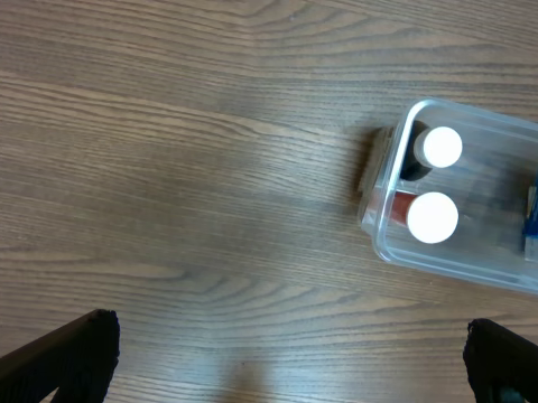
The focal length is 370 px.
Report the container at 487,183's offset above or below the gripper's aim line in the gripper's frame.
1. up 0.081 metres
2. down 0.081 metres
2
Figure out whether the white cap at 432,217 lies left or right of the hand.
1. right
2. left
1
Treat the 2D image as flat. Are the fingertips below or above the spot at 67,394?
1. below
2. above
2
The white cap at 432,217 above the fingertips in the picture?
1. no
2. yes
2
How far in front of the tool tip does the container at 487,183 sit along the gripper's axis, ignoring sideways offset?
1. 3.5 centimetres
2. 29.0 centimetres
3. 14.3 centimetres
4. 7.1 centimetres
2
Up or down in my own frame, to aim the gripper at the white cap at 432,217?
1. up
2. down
2
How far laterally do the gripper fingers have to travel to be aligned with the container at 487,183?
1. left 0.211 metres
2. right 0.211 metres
2
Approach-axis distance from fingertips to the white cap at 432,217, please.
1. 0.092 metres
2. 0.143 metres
2
